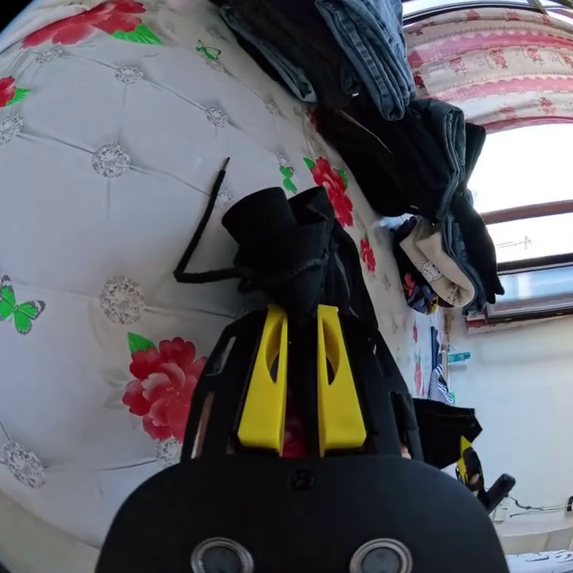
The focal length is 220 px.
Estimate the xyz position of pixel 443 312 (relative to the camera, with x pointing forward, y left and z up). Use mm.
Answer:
(2324, -1912, -294)

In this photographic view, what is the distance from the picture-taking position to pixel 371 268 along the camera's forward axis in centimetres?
64.7

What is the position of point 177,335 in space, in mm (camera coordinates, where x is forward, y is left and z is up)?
(219, 116, -49)

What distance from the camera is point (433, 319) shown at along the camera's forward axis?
1.63m

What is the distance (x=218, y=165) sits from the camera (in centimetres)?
29.2

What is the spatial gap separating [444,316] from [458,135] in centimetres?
270.2

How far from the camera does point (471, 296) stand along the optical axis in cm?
70.0

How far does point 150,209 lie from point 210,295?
0.12m

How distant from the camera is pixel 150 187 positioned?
21.8 centimetres

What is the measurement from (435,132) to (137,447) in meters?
0.93

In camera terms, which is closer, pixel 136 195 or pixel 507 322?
pixel 136 195

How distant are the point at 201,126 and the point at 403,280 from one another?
0.91 metres

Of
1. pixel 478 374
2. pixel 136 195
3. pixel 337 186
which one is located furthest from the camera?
pixel 478 374

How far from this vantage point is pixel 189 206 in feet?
0.83

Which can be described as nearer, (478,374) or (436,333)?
(436,333)

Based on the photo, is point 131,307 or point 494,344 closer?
point 131,307

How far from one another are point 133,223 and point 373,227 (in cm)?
71.0

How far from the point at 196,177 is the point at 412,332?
42.02 inches

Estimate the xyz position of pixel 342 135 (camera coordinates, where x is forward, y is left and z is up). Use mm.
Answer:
(566, -153, 444)

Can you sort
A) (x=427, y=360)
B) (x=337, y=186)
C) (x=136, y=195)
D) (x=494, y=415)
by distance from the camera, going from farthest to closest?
(x=494, y=415)
(x=427, y=360)
(x=337, y=186)
(x=136, y=195)

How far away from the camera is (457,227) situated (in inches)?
24.99

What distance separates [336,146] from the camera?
1.968ft

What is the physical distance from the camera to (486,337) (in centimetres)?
212.9
